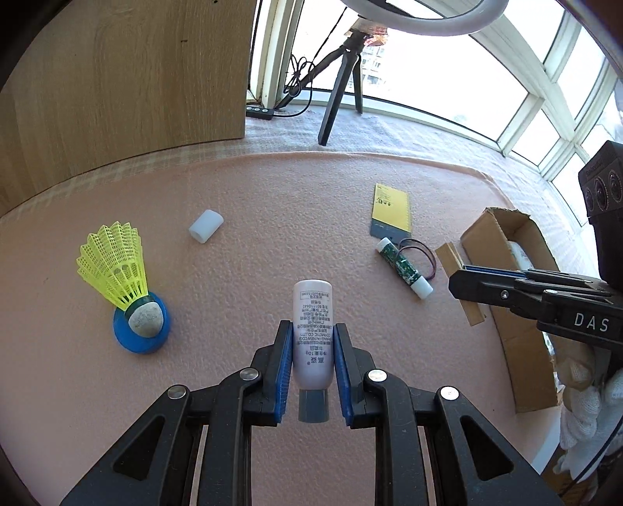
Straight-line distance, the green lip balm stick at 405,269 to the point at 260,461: 20.5 centimetres.
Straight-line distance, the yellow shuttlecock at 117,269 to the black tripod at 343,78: 35.9 centimetres.
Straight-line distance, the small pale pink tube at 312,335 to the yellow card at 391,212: 21.0 centimetres.
